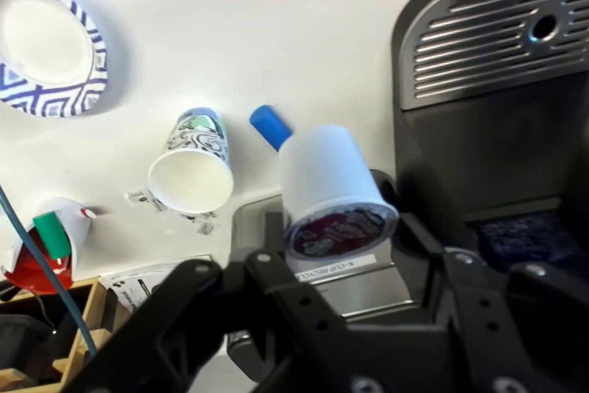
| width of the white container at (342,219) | 3.7 cm |
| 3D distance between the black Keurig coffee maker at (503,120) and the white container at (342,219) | 34.2 cm |
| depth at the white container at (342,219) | 14.8 cm |
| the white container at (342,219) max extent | 5.6 cm |
